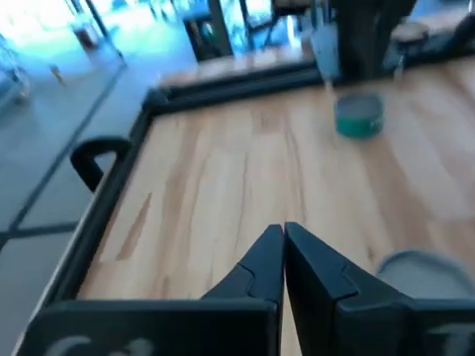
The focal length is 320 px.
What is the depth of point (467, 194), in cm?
32.2
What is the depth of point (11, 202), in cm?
195.6
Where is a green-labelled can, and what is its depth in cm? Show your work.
Pixel: (358, 113)
Opposite edges: (334, 115), (382, 115)
Size in pixels = 382 - 334 = 48 px
Physical size: about 5.8 cm
Distance = focal length * physical size / size in pixels = 320 * 5.8 / 48 = 38.7 cm
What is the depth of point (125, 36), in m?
3.916
